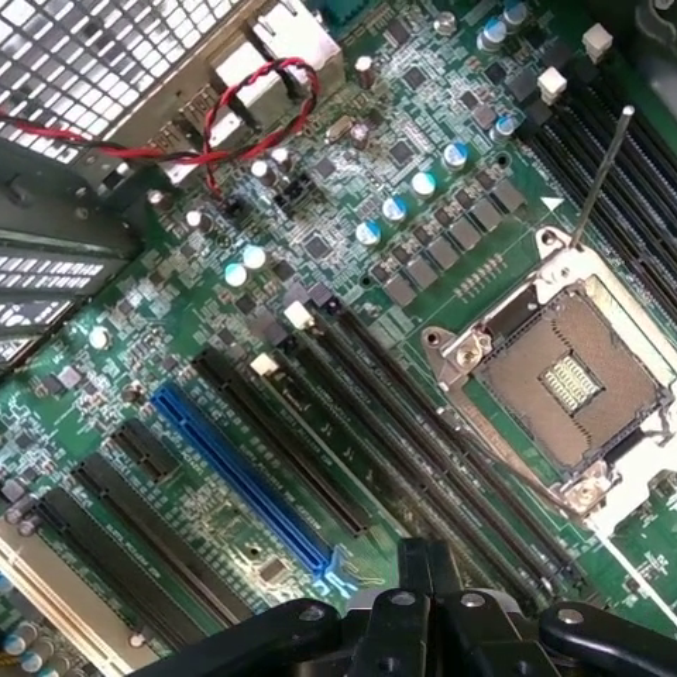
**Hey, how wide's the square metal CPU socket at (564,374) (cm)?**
Around 5.8 centimetres.

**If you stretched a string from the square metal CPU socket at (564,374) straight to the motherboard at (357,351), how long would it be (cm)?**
Around 7.9 centimetres.

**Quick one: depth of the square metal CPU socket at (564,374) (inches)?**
Around 8.3 inches.

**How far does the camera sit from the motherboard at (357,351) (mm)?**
Around 209 millimetres.

